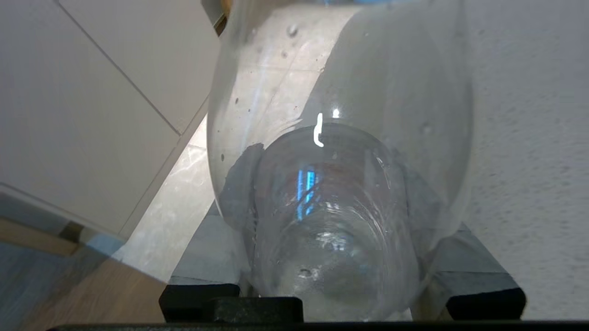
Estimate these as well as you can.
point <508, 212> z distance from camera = 21cm
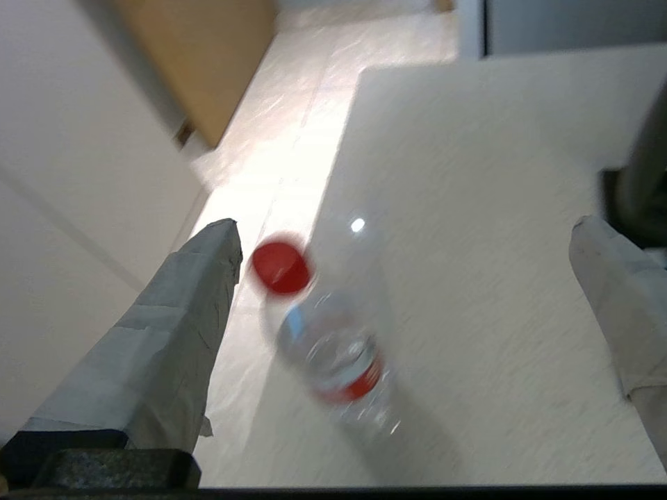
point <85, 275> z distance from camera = 159cm
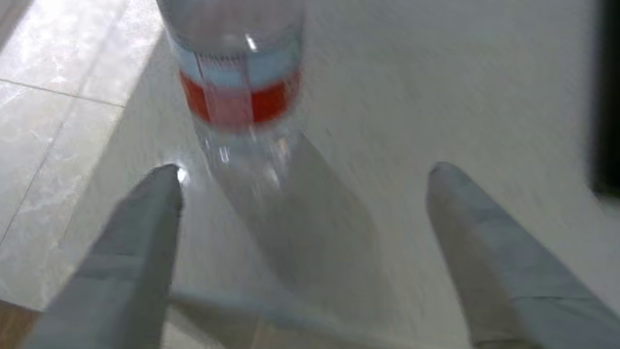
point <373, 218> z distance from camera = 31cm
